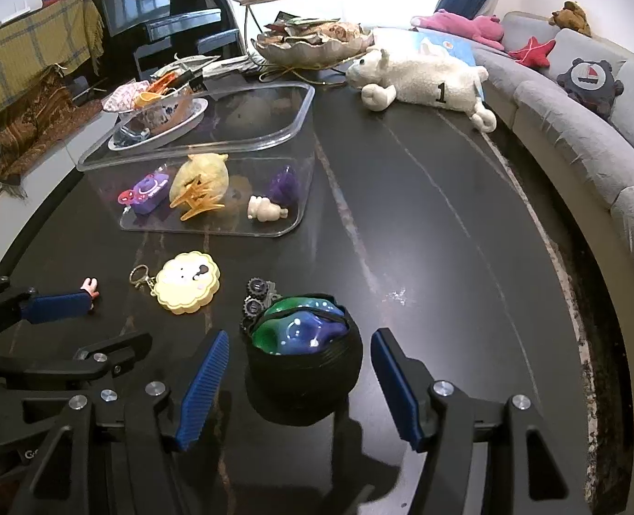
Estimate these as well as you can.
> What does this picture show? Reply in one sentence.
A robot gripper with blue pads reaches around a round black container holding a shiny green and blue object on a dark table, with small toys, a clear plastic box and a white stuffed animal nearby and a grey sofa alongside.
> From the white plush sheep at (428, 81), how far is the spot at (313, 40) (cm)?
roughly 23.9 centimetres
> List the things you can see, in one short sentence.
There is a dark table with a black container, a yellow keychain, a clear plastic box of small toys and a white stuffed animal, plus black and blue grippers and a grey sofa with plush toys.
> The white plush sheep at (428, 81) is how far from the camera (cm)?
roughly 40.5 centimetres
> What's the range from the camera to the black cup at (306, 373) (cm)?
roughly 11.8 centimetres
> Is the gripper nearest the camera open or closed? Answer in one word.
Open
